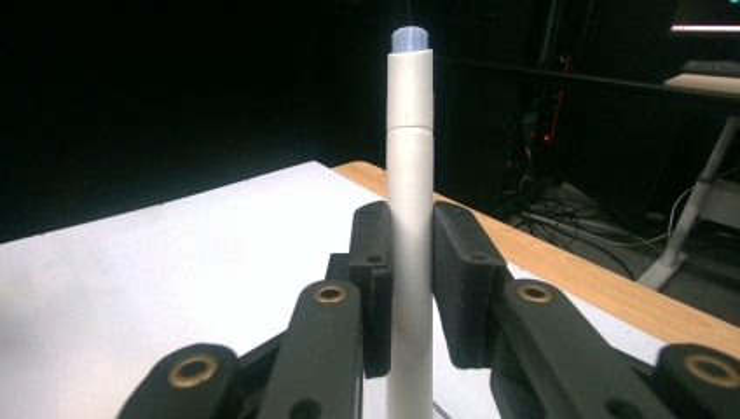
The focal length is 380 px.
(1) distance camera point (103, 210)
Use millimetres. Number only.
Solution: 655
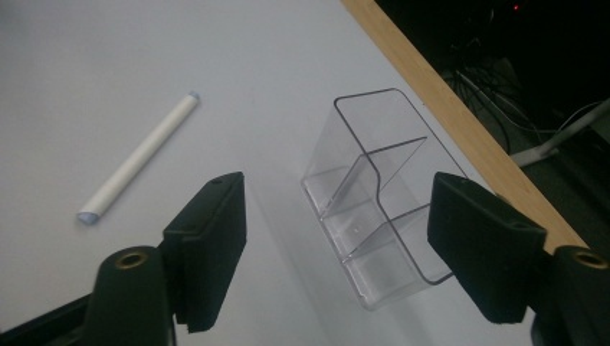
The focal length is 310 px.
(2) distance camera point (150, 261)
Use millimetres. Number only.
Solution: 63
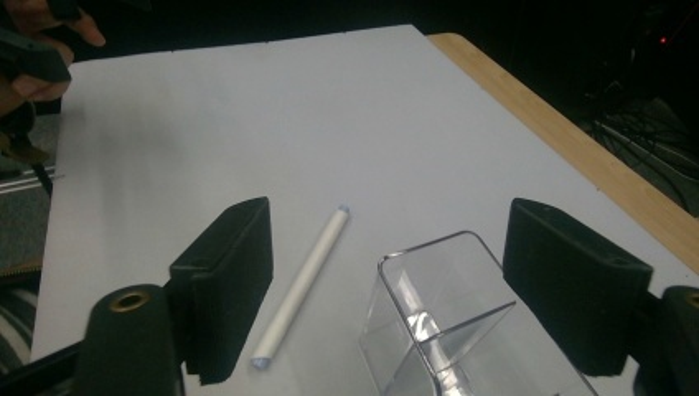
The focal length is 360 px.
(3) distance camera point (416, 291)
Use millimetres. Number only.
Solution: 245
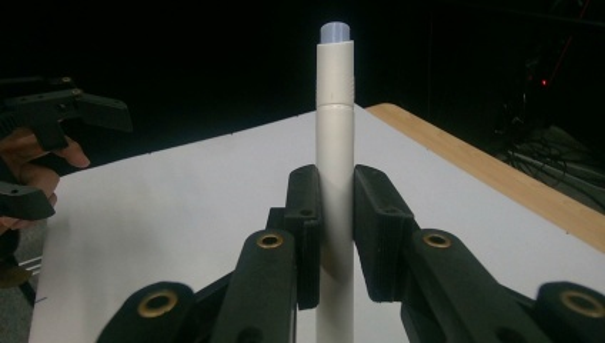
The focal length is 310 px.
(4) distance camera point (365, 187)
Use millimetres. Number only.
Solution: 80
